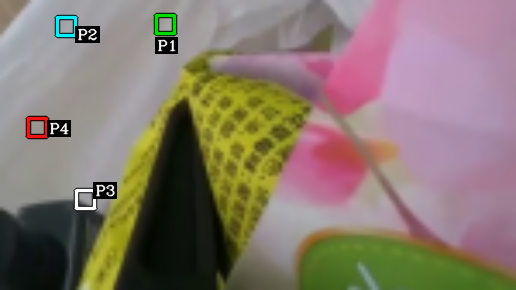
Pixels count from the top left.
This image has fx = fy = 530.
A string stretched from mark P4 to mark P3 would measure 52 millimetres.
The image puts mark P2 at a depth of 262 millimetres.
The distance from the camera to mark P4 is 271 millimetres.
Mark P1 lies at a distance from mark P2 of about 61 millimetres.
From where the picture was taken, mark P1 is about 301 millimetres away.
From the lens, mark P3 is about 294 millimetres away.
